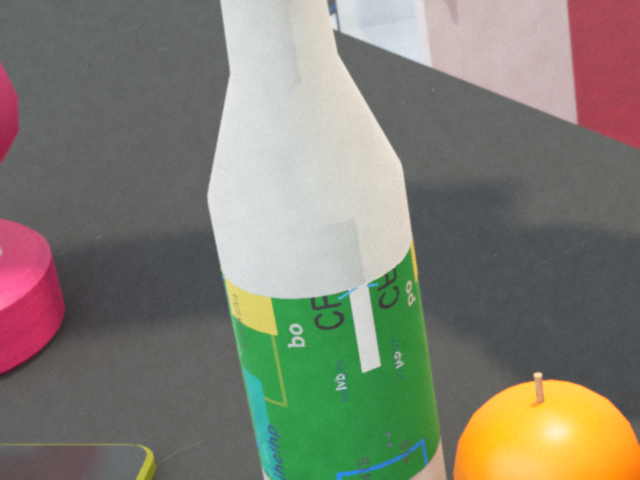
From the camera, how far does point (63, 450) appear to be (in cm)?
66.0

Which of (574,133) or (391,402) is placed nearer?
(391,402)

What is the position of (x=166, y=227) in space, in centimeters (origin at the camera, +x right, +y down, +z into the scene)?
(-7.2, -0.6, 82.5)

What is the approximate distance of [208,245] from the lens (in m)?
0.80

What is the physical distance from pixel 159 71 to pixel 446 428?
1.335 ft

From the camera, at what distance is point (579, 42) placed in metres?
3.08

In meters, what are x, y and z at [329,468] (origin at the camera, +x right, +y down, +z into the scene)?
(0.003, 0.072, 0.550)

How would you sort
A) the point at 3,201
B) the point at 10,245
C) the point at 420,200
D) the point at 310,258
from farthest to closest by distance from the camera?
1. the point at 3,201
2. the point at 420,200
3. the point at 10,245
4. the point at 310,258

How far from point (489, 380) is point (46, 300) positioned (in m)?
0.19

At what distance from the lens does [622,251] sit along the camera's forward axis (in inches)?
29.26

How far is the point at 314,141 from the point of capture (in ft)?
1.66

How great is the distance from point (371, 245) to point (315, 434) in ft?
0.22

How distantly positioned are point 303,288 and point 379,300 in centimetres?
2.5

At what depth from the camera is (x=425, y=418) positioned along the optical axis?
0.56m

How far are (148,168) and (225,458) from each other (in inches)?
10.39

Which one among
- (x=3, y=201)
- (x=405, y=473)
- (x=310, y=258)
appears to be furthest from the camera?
(x=3, y=201)

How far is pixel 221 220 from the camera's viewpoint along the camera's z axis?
523 mm

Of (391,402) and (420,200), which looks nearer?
(391,402)

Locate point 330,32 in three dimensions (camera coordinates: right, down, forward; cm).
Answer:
(0.3, -6.0, 50.8)

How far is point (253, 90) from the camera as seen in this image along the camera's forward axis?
50.5cm

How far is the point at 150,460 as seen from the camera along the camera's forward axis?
2.126ft

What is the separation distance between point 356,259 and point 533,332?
19.8cm
